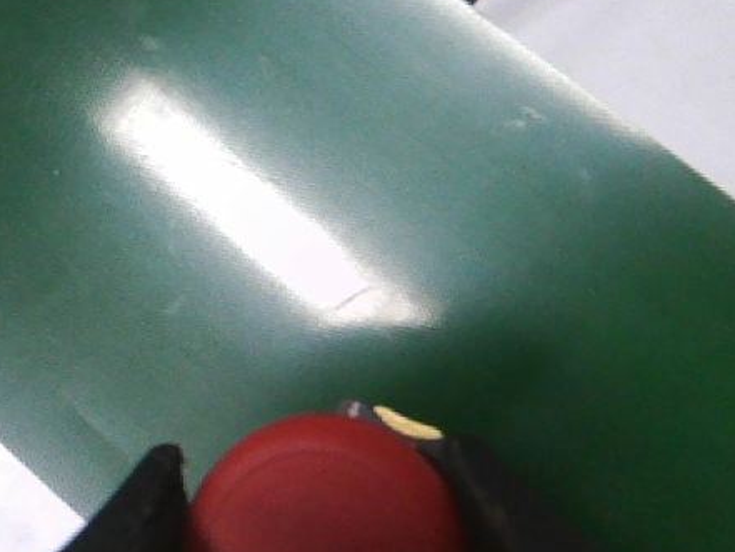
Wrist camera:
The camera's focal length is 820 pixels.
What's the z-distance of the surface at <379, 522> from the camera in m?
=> 0.094 metres
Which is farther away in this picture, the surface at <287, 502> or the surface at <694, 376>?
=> the surface at <694, 376>
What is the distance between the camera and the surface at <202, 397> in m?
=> 0.189 metres
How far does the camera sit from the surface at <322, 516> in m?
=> 0.088 metres
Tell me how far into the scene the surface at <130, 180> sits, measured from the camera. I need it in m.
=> 0.196 metres
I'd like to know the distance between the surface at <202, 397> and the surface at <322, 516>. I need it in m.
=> 0.106 metres
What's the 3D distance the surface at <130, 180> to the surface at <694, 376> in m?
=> 0.135 metres
